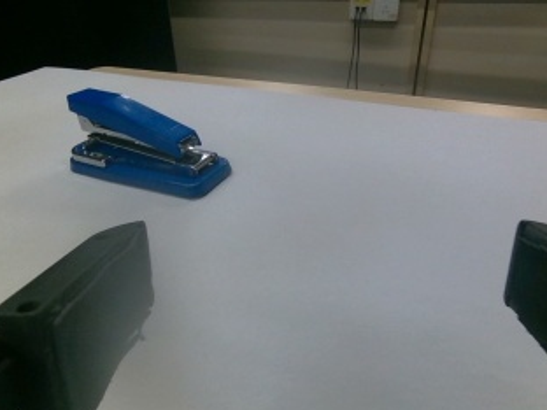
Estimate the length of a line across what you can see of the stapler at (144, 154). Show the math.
Real span ≈ 5.7 cm
Edge pixels: (137, 187), (154, 111)
Span in pixels = √((154 − 137)² + (187 − 111)²) = 78 px
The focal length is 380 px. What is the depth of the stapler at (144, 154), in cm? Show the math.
Distance = focal length × real span ÷ span in pixels = 380 × 5.7 ÷ 78 = 27.8 cm
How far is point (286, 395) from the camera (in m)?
0.15
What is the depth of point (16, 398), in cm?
5.9
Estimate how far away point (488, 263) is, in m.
0.21
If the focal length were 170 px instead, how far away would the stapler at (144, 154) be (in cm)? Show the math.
Distance = focal length × real span ÷ span in pixels = 170 × 5.7 ÷ 78 = 12.4 cm
